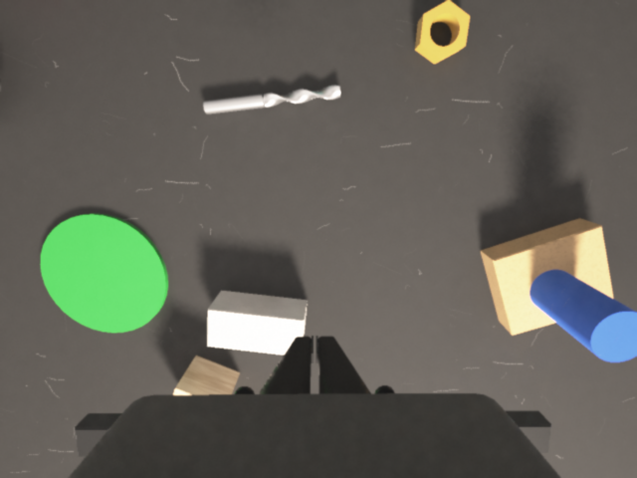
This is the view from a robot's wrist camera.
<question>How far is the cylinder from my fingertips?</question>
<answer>5.8in</answer>
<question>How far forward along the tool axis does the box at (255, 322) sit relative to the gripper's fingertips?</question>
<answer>3.5in</answer>
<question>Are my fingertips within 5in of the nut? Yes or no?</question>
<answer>no</answer>
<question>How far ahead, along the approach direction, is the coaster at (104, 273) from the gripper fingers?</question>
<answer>4.7in</answer>
